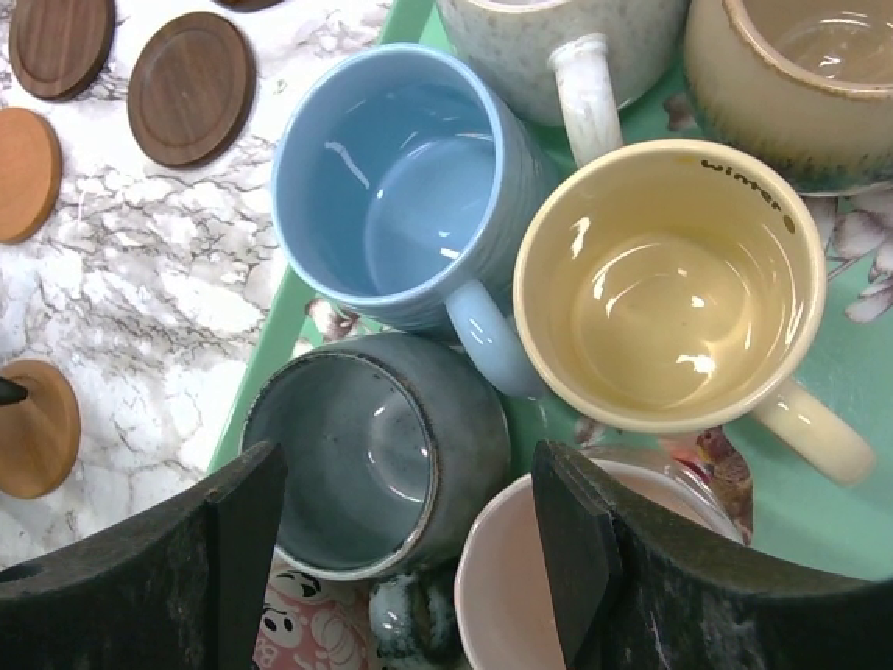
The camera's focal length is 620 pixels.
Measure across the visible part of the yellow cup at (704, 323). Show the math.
Physical size ~ 7.7 cm
Edge pixels: (678, 432), (747, 154)
Size in pixels = sqrt((747 - 678)**2 + (432 - 154)**2) = 286 px
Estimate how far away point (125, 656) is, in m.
0.071
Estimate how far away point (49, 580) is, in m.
0.069
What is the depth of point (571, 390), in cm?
17.7
